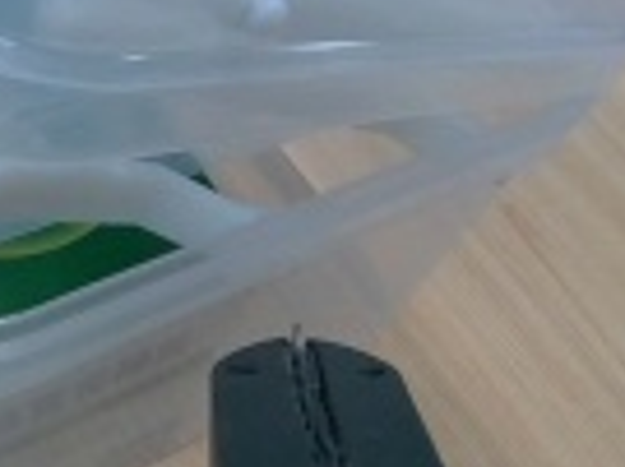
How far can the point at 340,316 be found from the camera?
0.255 meters

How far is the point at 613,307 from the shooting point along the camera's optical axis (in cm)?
33.9

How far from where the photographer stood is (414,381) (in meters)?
0.292

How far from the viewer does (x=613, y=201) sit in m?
0.373

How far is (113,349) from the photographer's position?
171 millimetres

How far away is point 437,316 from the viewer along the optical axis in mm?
311

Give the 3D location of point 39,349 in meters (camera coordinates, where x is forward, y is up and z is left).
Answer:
(0.157, -0.018, 0.044)

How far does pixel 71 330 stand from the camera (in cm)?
16.1

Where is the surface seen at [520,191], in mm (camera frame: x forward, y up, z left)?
(359, 13, -70)

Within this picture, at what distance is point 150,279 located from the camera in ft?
0.567

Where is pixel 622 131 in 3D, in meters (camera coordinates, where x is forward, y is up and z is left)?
(0.399, 0.037, -0.115)

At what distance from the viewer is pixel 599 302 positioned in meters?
0.339
